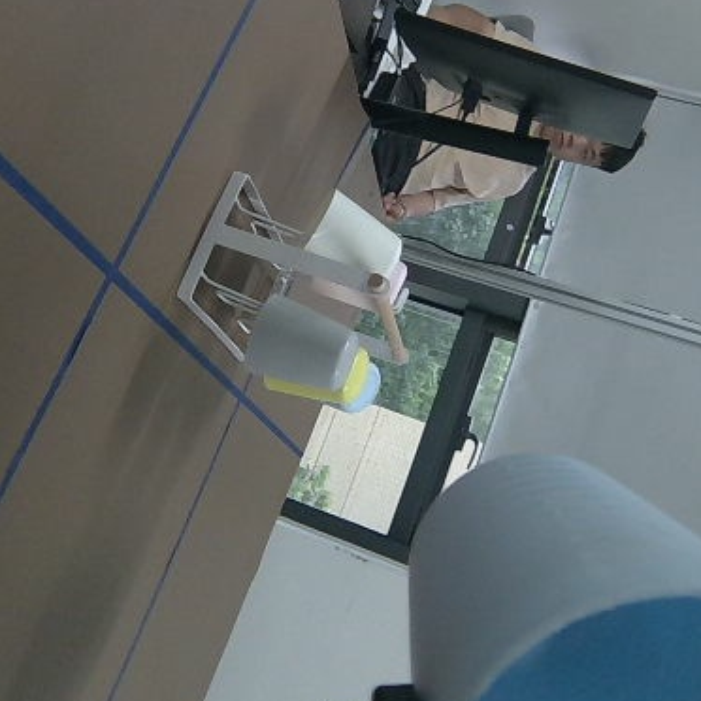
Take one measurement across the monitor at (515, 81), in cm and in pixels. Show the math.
Actual size ~ 31.8 cm
Opposite edges: (406, 46), (642, 122)
Apparent size = sqrt((642 - 406)**2 + (122 - 46)**2) = 248 px
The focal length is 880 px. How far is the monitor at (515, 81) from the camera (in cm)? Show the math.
Distance = focal length * actual size / apparent size = 880 * 31.8 / 248 = 112.8 cm
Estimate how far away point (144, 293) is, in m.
0.71
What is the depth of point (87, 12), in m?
0.54
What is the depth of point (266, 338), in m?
0.75
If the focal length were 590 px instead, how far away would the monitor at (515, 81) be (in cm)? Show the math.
Distance = focal length * actual size / apparent size = 590 * 31.8 / 248 = 75.7 cm
